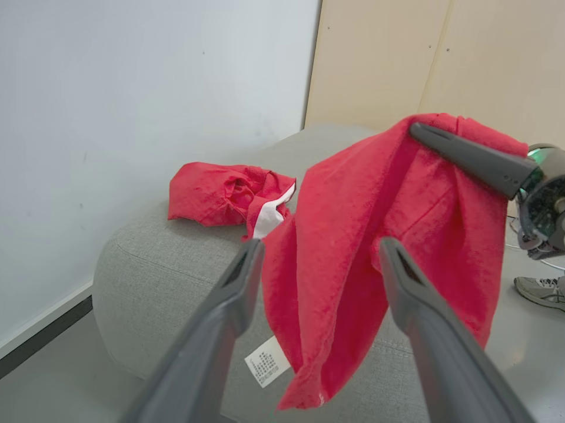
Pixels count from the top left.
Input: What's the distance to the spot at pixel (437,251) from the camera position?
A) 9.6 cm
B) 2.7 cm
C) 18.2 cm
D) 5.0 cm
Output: C) 18.2 cm
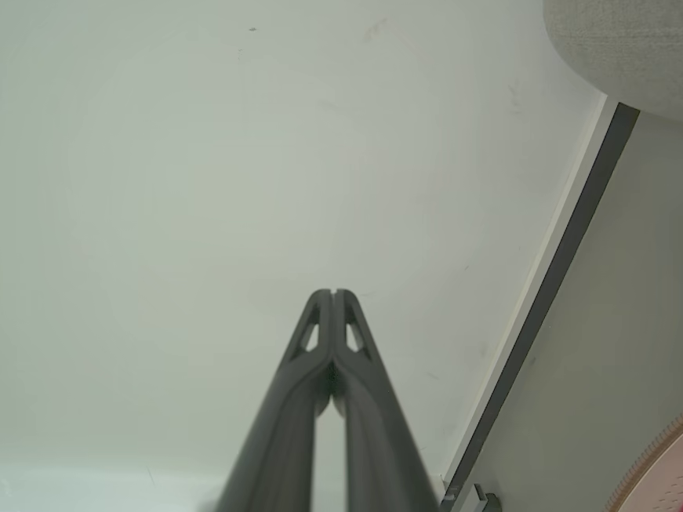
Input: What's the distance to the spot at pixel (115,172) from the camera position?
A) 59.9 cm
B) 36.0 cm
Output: A) 59.9 cm
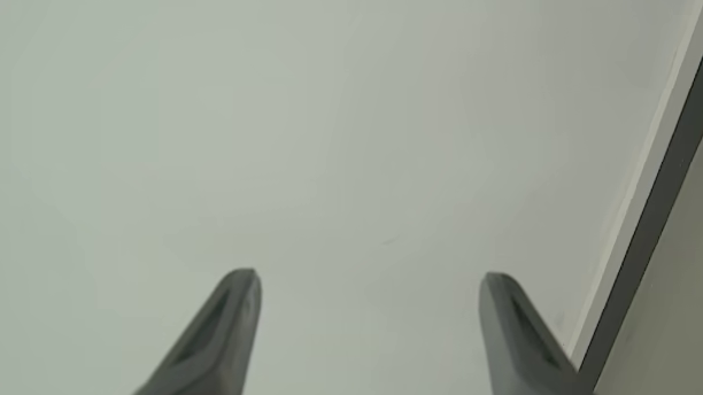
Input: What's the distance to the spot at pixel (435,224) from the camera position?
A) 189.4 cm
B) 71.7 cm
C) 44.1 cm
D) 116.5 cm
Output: B) 71.7 cm
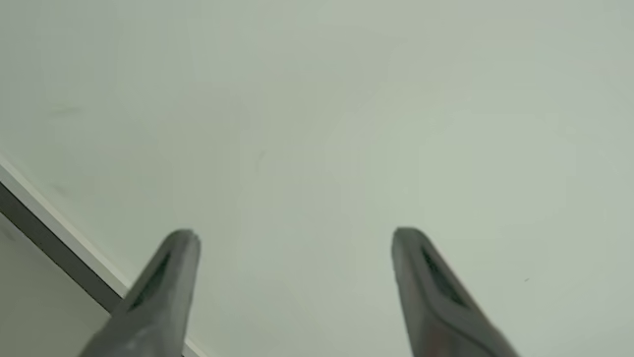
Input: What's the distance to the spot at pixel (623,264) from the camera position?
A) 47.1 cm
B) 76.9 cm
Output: B) 76.9 cm
